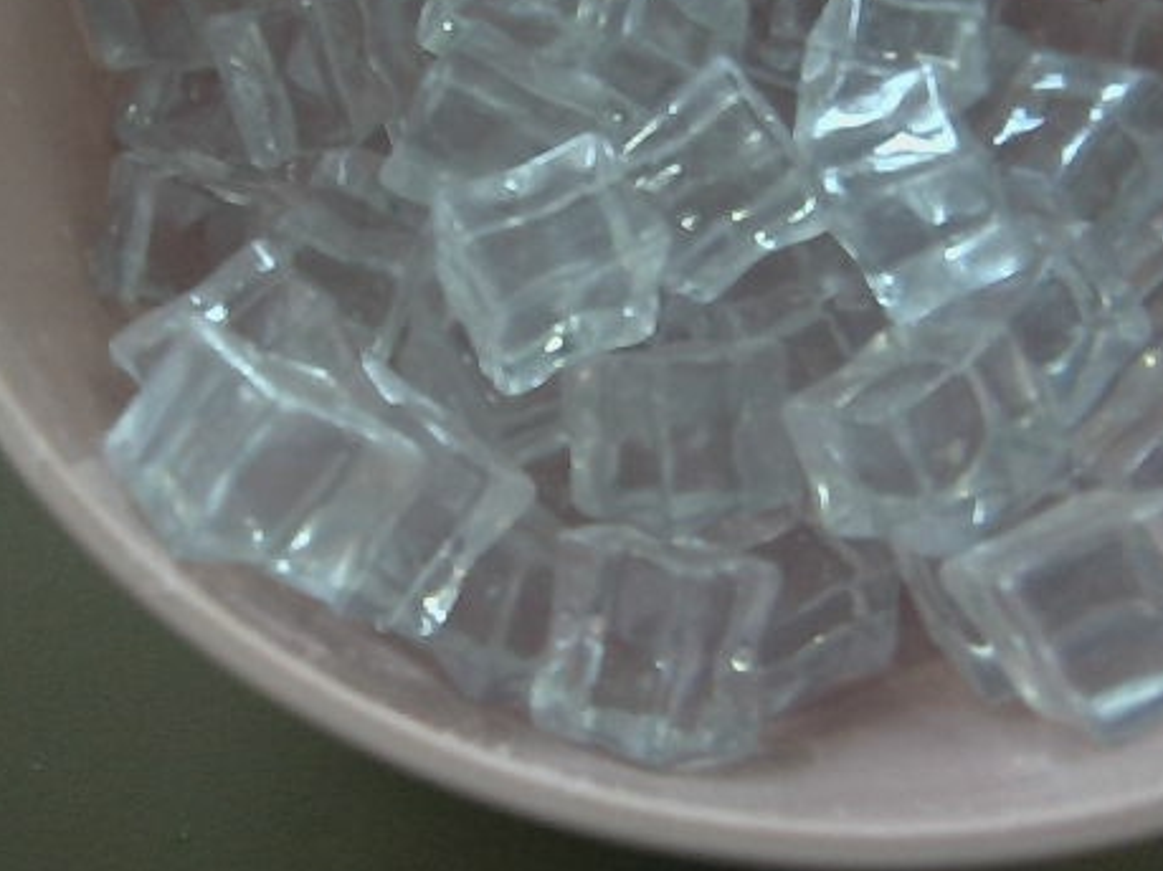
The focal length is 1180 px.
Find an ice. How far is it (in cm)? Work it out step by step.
Pixel: (1118, 616)
Edges: (1057, 508), (1162, 718)
Size in pixels = sqrt((1162 - 1057)^2 + (718 - 508)^2) = 235 px
Real size ≈ 2.4 cm
Depth = focal length * real size / size in pixels = 1180 * 2.4 / 235 = 12.1 cm
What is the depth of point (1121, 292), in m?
0.16
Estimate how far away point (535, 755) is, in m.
0.12
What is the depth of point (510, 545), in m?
0.14
